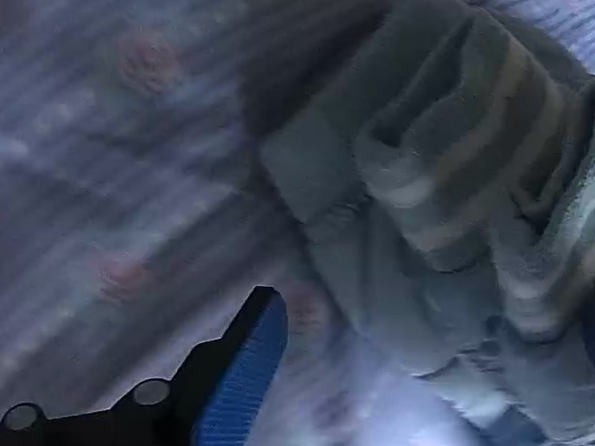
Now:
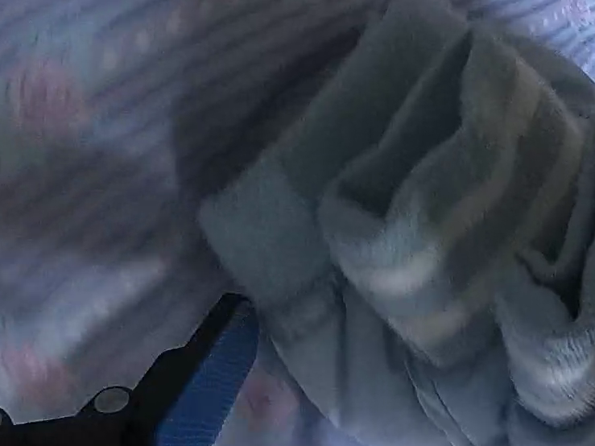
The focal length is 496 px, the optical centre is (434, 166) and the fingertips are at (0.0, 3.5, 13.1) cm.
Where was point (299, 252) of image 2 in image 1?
[336, 175]
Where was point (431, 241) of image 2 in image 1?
[432, 169]
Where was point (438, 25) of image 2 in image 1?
[444, 10]
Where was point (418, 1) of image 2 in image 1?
out of view
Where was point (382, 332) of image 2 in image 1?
[396, 239]
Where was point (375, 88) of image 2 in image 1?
[395, 57]
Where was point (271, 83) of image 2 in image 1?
[317, 52]
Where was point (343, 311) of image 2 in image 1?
[366, 222]
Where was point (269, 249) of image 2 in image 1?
[313, 174]
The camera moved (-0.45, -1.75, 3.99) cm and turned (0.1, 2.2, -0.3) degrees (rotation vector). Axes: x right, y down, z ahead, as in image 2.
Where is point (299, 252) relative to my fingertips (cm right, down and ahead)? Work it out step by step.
Match in image 1: (336, 175)
Lens distortion: small
With the camera's turn undone = (336, 175) rotated by (-0.1, -2.2, 0.3) degrees = (316, 175)
Parallax in y = 175 - 252 = -77 px
Pixels from centre = 175 - 166 = 9 px
Depth = (focal length · move down - pixels from centre · move ahead) / parallax = (496 · (-1.75) - 9 · 3.99) / (-77) = (-868 - 35.91) / (-77) = -903.91 / (-77) = 11.7 cm
Right of the camera = (x - centre x) · depth / focal length = (299 - 434) · 11.7 / 496 = -3.2 cm
Down from the camera = (y - centre y) · depth / focal length = (252 - 166) · 11.7 / 496 = 2.0 cm
Offset = (right, down, depth) - fingertips = (-3.2, 2.0, 11.7) - (0.0, 3.5, 13.1) = (-3.2, -1.5, -1.4) cm
If I closed now, would that point be between the fingertips? maybe
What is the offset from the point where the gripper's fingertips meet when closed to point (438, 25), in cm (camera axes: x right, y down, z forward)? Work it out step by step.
Match in image 1: (444, 10)
Lens distortion: too large to triangulate
Estimated depth ≈ 12.5 cm
Right of the camera = (x - centre x) · depth / focal length = (438 - 434) · 12.5 / 496 = 0.1 cm
Down from the camera = (y - centre y) · depth / focal length = (25 - 166) · 12.5 / 496 = -3.6 cm
Offset = (right, down, depth) - fingertips = (0.1, -3.6, 12.5) - (0.0, 3.5, 13.1) = (0.1, -7.1, -0.6) cm
If I closed now, would that point be between the fingertips? no
